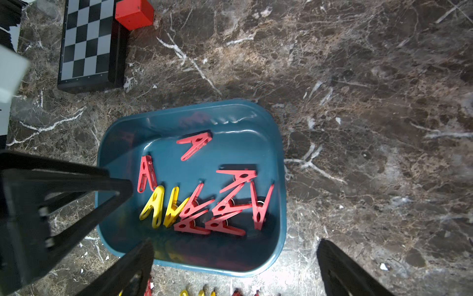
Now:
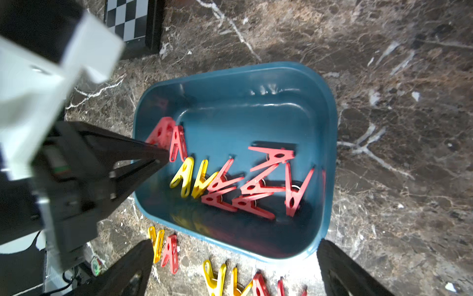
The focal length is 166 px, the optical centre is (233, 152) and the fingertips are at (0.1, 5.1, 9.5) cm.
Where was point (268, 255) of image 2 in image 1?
[242, 270]
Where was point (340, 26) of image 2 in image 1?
[280, 68]
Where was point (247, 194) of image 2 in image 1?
[218, 215]
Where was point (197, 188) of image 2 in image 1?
[169, 216]
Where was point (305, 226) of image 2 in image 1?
[270, 237]
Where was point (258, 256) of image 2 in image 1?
[233, 272]
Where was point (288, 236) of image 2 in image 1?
[257, 248]
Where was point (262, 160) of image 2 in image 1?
[229, 182]
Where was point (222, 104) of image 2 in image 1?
[189, 133]
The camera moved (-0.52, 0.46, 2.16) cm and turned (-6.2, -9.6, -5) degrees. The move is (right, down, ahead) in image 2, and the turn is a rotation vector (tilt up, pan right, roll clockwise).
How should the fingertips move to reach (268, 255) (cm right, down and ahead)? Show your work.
Match in image 1: (242, 270)
Lens distortion: small
Corrected for the turn = (242, 270) rotated by (6.2, 9.6, 5) degrees = (260, 248)
Disparity in x = 260 - 268 = -8 px, too small to triangulate
Depth ~ 14.7 cm
Right of the camera ~ 3.1 cm
Down from the camera ~ 8.5 cm
Offset = (right, down, depth) - fingertips = (3.1, 8.5, 14.7) - (0.1, 5.1, 9.5) = (3.0, 3.4, 5.2) cm
Is that point where the fingertips would close? no
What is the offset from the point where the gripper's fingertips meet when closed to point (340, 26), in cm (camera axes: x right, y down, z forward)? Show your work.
Match in image 1: (280, 68)
Lens distortion: small
Corrected for the turn = (280, 68) rotated by (6.2, 9.6, 5) degrees = (325, 43)
Disparity in y = 43 - 26 = 17 px
Pixels from centre = 43 - 152 = -109 px
Depth = (focal length * move down - pixels from centre * move ahead) / disparity = (166 * 0.46 - (-109) * 2.16) / 17 = (76.36 - (-235.44)) / 17 = 311.8 / 17 = 18.3 cm
Right of the camera ~ 11.8 cm
Down from the camera ~ -13.0 cm
Offset = (right, down, depth) - fingertips = (11.8, -13.0, 18.3) - (0.1, 5.1, 9.5) = (11.7, -18.1, 8.8) cm
Is that point where the fingertips would close? no
